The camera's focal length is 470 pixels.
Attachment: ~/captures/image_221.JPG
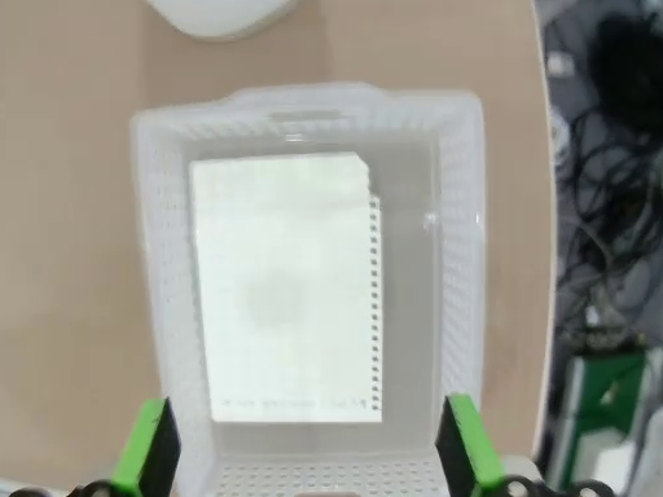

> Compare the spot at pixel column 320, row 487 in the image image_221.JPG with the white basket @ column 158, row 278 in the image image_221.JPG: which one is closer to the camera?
The white basket @ column 158, row 278 in the image image_221.JPG.
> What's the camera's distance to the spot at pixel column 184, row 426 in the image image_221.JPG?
12 inches.
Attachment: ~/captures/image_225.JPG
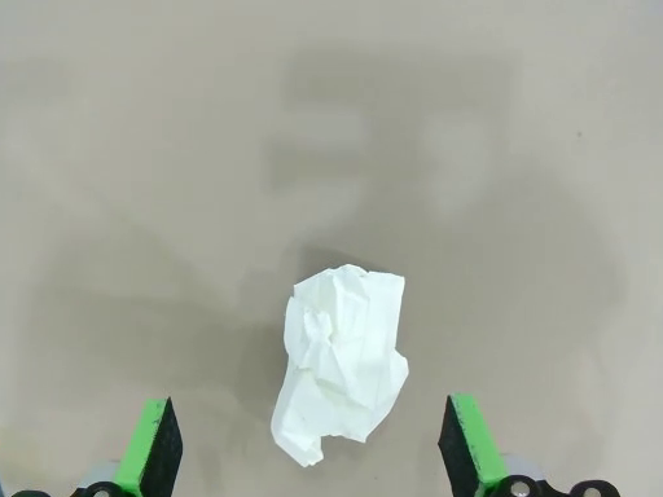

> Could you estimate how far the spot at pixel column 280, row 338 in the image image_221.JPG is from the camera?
14 inches.
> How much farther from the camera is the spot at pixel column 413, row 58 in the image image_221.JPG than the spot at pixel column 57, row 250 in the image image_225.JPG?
6 inches.
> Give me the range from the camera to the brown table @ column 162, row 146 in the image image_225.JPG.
6 inches.
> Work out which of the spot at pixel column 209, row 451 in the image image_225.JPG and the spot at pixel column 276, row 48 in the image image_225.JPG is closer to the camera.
The spot at pixel column 276, row 48 in the image image_225.JPG.
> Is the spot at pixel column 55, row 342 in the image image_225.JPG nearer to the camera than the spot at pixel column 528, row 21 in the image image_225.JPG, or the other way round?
The spot at pixel column 528, row 21 in the image image_225.JPG.
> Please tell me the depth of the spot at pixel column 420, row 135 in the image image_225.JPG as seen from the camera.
6 inches.
